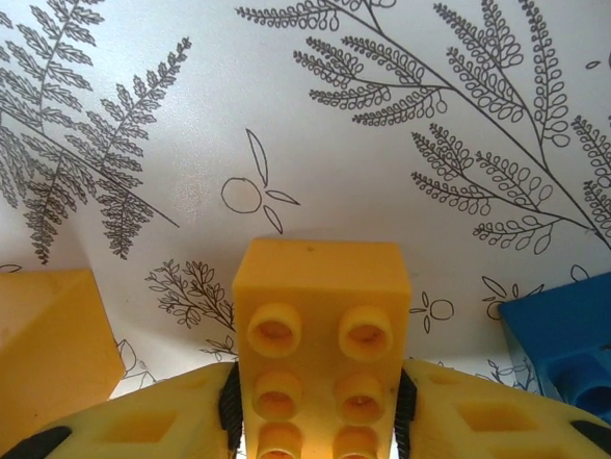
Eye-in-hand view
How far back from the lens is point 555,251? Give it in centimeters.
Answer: Its depth is about 8.6 cm.
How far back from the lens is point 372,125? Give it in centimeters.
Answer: Its depth is about 7.8 cm.
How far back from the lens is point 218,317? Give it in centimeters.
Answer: Its depth is about 9.8 cm.
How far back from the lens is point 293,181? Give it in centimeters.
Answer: Its depth is about 8.3 cm.
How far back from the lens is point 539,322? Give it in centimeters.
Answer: Its depth is about 8.4 cm.
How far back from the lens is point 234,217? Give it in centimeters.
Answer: Its depth is about 8.7 cm.
